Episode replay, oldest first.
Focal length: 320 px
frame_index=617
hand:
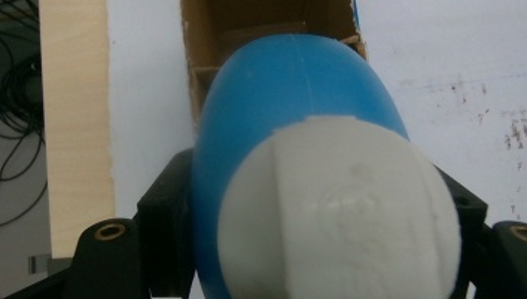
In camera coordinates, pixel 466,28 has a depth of 34.1 cm.
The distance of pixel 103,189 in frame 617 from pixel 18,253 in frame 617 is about 79.9 cm.
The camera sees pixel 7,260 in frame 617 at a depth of 90.1 cm.
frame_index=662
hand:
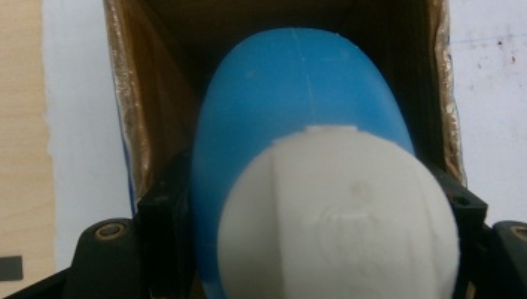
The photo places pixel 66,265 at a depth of 26.0 cm.
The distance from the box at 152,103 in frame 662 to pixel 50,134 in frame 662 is 20.7 cm.
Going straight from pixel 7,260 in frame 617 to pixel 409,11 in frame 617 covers 113.8 cm.
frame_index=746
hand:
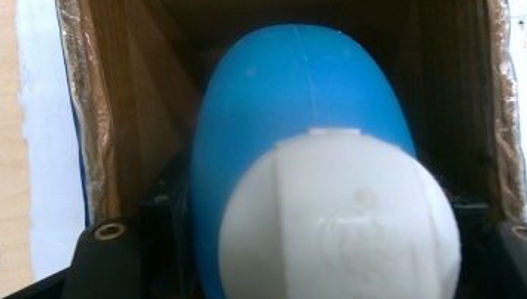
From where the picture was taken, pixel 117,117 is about 7.4 cm away.
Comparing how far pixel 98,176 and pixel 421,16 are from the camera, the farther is pixel 421,16.
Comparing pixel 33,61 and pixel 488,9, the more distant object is pixel 33,61.
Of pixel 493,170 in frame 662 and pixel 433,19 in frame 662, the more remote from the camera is pixel 493,170 in frame 662.
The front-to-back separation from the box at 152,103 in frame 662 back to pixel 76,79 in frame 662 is 14.7 cm.
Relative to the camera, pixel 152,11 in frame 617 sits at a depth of 35.0 cm.
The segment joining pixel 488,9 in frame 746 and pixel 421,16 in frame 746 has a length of 3.9 cm.
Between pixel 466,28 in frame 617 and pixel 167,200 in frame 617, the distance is 38.5 cm.
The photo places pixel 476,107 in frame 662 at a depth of 25.7 cm.
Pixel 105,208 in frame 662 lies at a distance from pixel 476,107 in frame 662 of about 30.7 cm.
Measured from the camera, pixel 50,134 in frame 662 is 26.1 cm away.
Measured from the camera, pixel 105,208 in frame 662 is 25.5 cm away.
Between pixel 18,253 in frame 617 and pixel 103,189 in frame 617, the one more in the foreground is pixel 103,189 in frame 617.
